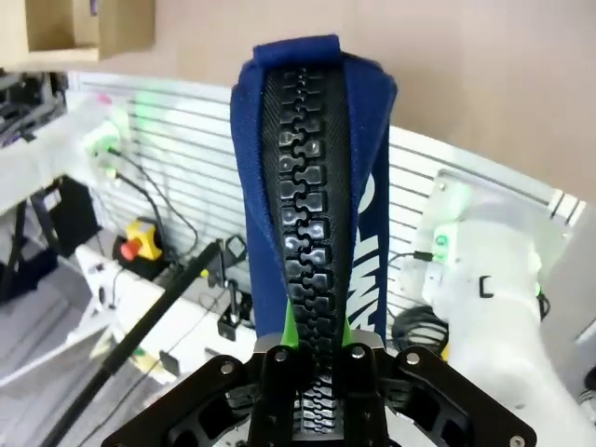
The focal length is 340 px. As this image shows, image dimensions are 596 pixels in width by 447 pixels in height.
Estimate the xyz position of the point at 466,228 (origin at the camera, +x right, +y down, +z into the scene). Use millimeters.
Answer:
(229, -3, 424)

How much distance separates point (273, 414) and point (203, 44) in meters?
0.360

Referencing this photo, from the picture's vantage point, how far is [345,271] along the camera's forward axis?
98mm

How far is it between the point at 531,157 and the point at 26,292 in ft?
10.155

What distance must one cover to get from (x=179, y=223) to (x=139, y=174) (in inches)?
5.60

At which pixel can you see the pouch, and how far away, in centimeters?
(312, 187), 9.2 centimeters

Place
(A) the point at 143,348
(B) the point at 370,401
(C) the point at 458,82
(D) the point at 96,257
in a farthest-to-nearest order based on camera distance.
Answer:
(A) the point at 143,348
(D) the point at 96,257
(C) the point at 458,82
(B) the point at 370,401

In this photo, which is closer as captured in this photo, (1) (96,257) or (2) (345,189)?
(2) (345,189)

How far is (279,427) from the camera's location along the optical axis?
0.077 m

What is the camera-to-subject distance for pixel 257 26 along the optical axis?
29.0 cm

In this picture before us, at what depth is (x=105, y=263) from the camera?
2.588 ft

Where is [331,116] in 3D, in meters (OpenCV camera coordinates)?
(0.010, -0.032, 0.091)

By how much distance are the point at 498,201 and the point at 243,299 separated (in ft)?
1.737

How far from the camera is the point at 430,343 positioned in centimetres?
60.5

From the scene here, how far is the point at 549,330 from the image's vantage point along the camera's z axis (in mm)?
1324

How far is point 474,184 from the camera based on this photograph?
42.5 cm

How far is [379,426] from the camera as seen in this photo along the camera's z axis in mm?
75

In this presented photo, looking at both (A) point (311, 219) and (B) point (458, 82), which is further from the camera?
(B) point (458, 82)
